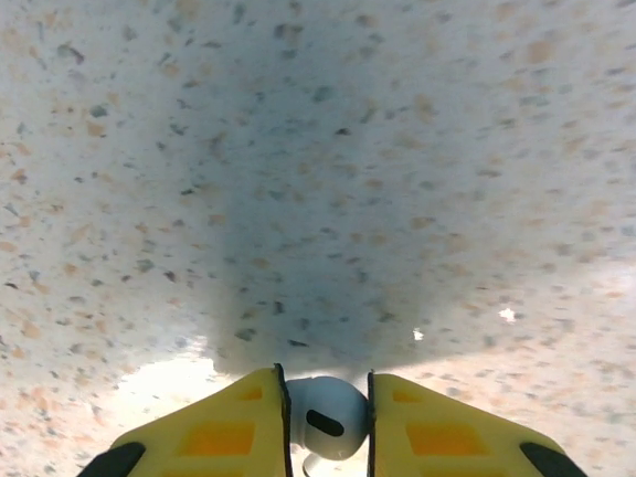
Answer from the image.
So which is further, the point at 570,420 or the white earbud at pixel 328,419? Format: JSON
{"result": "point at 570,420"}
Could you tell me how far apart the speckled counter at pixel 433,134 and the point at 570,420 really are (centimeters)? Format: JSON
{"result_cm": 8.4}
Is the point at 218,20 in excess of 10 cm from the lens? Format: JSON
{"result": false}
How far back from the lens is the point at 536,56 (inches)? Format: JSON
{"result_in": 3.2}
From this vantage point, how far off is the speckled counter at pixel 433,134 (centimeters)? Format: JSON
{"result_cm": 8.6}
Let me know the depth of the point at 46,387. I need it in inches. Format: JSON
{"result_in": 3.9}
